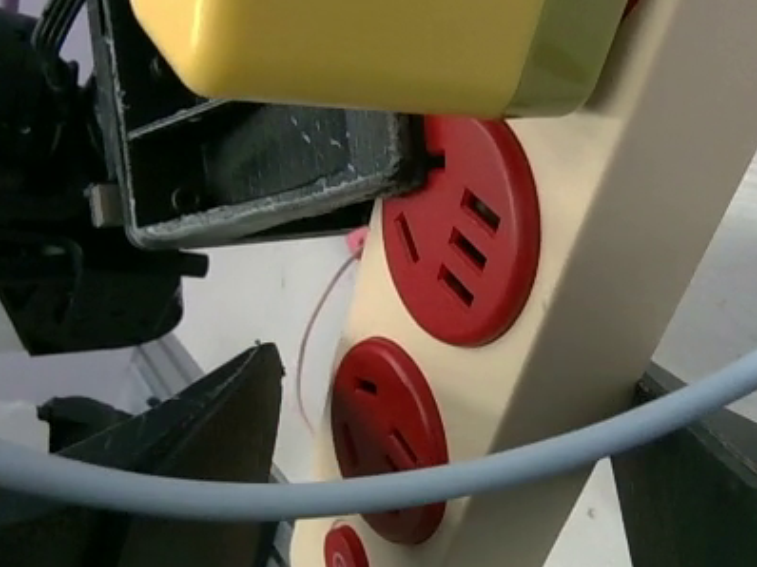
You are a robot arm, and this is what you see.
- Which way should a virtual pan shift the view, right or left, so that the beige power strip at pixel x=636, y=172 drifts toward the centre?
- Right
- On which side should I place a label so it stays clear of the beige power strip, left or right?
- Left
